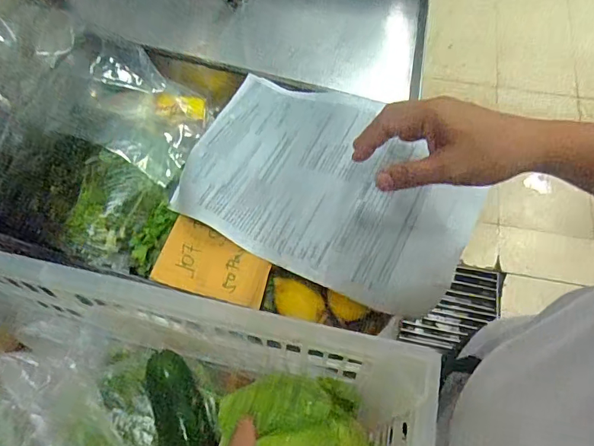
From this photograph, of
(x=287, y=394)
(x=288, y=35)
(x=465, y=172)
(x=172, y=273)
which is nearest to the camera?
(x=287, y=394)

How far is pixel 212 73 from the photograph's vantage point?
62.1 cm

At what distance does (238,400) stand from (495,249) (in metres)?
1.23

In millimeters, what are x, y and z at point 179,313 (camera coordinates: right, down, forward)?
(-74, 57, 288)

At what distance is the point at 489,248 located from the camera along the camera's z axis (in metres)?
1.38

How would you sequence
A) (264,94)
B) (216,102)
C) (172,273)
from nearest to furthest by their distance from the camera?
(172,273)
(264,94)
(216,102)

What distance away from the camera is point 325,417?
0.31 m

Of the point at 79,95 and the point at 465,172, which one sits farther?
the point at 79,95

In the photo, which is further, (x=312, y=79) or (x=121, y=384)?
(x=312, y=79)

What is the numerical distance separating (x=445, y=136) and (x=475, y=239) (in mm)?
1107

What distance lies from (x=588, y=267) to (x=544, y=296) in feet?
0.50

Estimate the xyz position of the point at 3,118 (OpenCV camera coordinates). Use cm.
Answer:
(-33.4, -11.9, 51.9)

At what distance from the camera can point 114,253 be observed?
1.579 feet

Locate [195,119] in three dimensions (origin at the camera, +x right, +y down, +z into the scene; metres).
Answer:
(-0.133, -0.136, 0.599)

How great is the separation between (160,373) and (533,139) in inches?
13.09

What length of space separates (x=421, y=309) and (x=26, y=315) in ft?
1.18

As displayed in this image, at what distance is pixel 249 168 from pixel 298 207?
78 mm

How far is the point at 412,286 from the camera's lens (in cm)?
44.6

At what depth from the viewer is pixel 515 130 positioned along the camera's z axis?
0.35m

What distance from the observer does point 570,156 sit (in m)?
0.34

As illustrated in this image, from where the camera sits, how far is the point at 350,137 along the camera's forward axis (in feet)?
1.72

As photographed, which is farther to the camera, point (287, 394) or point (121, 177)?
point (121, 177)

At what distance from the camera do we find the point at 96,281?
0.975ft
